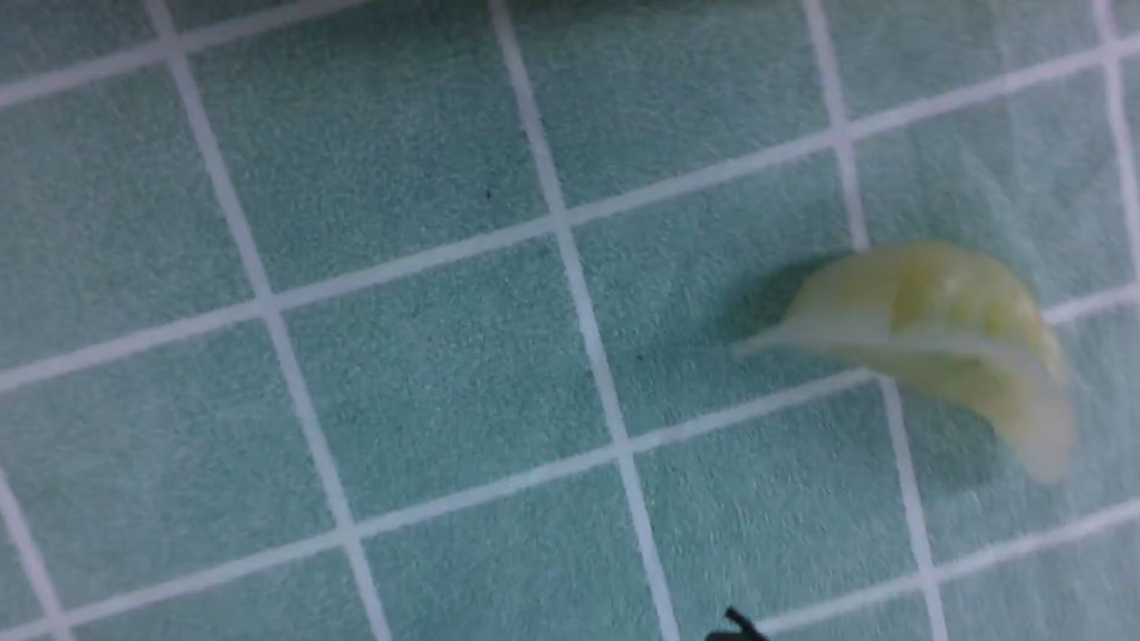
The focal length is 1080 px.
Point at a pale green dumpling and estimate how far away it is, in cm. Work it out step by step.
Location: (915, 309)
Endpoints: (912, 387), (971, 251)
Span in pixels = sqrt((971 - 912)^2 + (387 - 251)^2) = 148 px
Real span: about 2.5 cm
Distance = focal length * real span / span in pixels = 1080 * 2.5 / 148 = 18.2 cm
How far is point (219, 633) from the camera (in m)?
0.181
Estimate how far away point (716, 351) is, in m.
0.186
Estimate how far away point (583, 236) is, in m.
0.178
